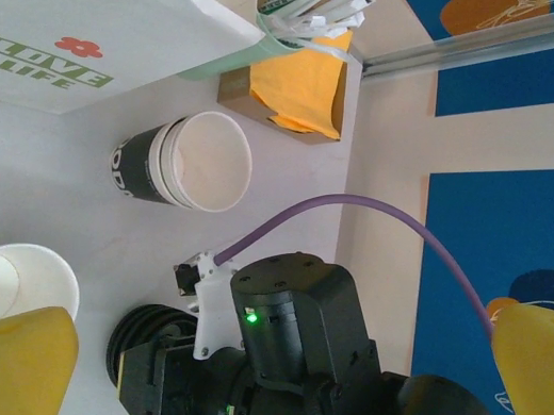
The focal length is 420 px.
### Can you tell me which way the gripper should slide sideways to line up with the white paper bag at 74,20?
Left.

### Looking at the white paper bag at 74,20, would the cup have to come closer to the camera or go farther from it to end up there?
Closer.

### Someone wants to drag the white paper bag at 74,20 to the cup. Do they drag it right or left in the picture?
Right.

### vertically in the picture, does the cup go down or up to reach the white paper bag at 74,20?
Up.

